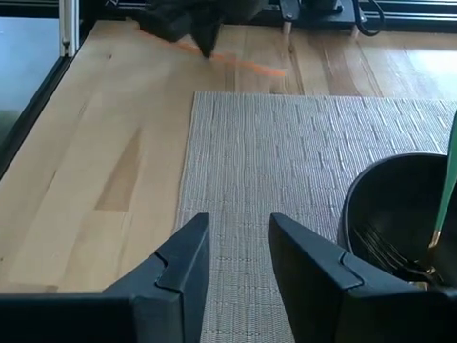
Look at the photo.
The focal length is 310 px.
[request] To steer the gripper away from the gold fork located at column 385, row 252, which vertical direction in the image is correct?
[reply] Up
[request] To bring the gold fork located at column 385, row 252 to the green-handled utensil located at column 454, row 163, should the robot move it toward the left or the right side of the image?
[reply] Right
[request] The gold fork located at column 385, row 252 won't move. To reach it, does the green-handled utensil located at column 454, row 163 go up or down in the image?
[reply] Down
